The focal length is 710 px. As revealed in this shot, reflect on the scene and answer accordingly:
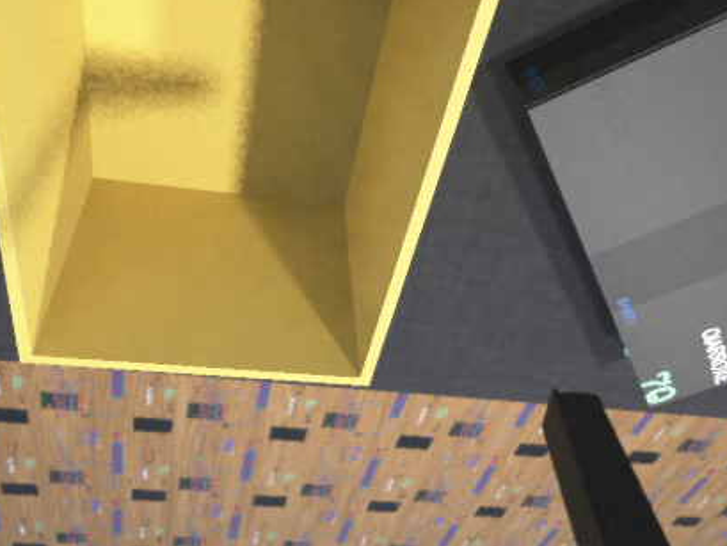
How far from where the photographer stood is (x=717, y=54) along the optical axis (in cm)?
19.2

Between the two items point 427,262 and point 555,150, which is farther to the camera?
point 427,262

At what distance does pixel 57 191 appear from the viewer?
186 millimetres

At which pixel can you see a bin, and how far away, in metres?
(217, 121), 0.221 metres

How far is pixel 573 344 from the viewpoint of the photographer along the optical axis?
12.46 inches

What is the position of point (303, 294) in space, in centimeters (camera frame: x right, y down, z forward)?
(-1.8, 0.6, 21.2)

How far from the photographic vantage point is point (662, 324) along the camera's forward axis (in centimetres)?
27.0

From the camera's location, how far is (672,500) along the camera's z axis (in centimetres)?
203.3

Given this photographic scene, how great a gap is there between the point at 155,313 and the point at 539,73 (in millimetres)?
130

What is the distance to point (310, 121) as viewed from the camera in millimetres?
224

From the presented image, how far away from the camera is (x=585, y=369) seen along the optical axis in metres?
0.330

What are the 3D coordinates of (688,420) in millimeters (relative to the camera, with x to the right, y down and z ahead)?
(791, 358, 1756)

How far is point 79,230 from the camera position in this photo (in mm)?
213

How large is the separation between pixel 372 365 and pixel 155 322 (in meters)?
0.060

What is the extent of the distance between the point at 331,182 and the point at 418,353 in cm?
10.3

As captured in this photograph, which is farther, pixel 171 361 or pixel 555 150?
pixel 555 150

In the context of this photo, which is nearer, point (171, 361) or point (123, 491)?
point (171, 361)

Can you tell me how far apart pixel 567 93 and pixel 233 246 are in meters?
0.109
